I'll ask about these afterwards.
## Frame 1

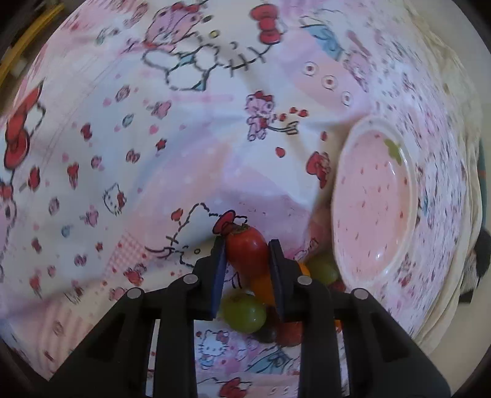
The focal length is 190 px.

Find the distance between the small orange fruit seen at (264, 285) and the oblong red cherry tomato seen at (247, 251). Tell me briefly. My estimate is 33 millimeters.
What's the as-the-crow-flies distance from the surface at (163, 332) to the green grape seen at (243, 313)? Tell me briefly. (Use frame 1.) I'd say 82 millimeters.
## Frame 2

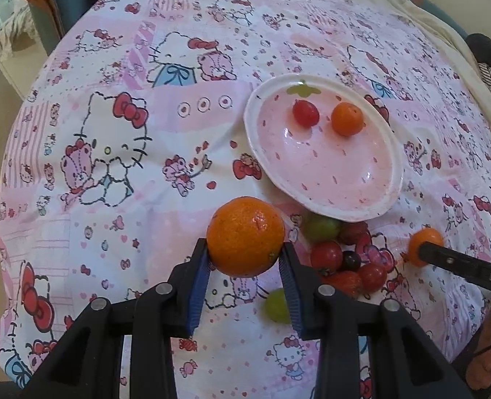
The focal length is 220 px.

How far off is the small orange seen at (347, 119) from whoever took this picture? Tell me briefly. It's about 231 millimeters away.
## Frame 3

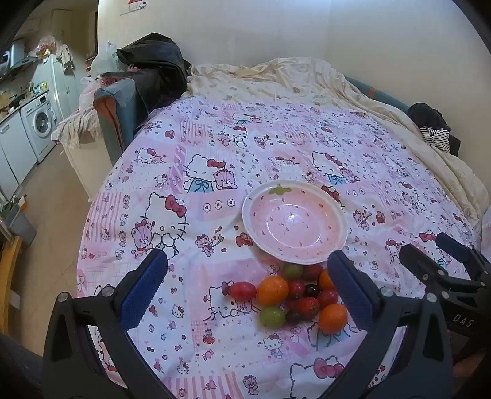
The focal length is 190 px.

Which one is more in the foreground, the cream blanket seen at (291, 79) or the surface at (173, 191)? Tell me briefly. Pretty sure it's the surface at (173, 191).
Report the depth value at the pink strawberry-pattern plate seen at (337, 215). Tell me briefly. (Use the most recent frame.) The depth is 342 millimeters.
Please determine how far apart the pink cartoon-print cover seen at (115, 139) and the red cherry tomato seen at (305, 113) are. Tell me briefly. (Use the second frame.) My estimate is 205 millimeters.
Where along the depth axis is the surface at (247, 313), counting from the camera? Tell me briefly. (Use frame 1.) 116 millimeters, roughly.
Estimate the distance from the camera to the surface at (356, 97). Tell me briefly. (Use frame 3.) Around 1006 millimeters.
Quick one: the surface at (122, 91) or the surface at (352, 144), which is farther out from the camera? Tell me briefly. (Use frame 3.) My answer is the surface at (352, 144).
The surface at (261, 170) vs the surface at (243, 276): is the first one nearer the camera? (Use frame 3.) no
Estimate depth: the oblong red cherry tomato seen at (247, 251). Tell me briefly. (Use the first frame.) Roughly 108 millimeters.
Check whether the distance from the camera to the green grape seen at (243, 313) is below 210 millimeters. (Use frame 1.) yes
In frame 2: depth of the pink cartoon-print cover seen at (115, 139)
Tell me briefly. 189 millimeters or so.
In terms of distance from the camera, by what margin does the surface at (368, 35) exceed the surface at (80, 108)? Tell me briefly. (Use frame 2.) 188 millimeters farther.
